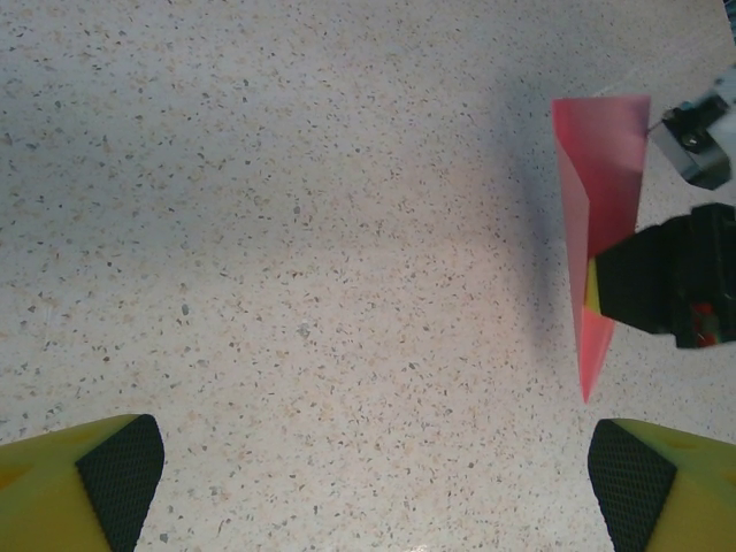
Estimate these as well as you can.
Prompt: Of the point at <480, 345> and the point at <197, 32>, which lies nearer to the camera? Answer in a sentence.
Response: The point at <197, 32> is the nearer one.

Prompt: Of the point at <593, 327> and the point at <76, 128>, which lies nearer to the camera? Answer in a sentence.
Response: The point at <76, 128> is the nearer one.

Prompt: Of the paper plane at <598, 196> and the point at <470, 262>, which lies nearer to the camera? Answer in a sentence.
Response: The paper plane at <598, 196> is the nearer one.

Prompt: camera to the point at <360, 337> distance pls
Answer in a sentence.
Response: I'd estimate 26.7 centimeters.

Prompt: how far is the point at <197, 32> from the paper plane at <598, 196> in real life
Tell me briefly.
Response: 26.2 centimeters or so.

